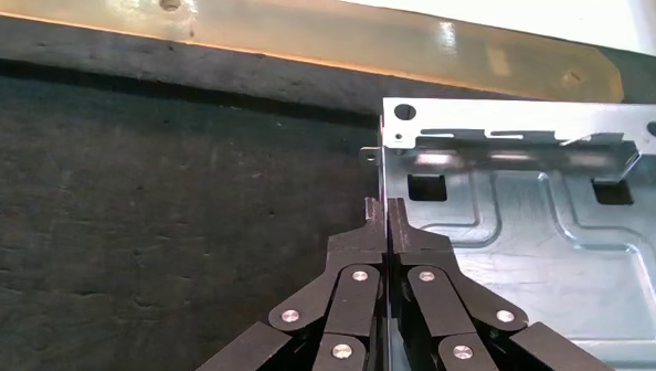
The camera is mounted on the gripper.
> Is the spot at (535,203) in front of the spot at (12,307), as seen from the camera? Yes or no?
no
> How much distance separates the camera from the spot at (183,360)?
around 14.5 centimeters
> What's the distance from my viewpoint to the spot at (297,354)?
around 9.6 centimeters
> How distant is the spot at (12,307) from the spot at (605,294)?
around 18.9 centimeters
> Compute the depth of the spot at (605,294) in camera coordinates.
around 15.9 centimeters
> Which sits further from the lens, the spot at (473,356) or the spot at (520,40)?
the spot at (520,40)
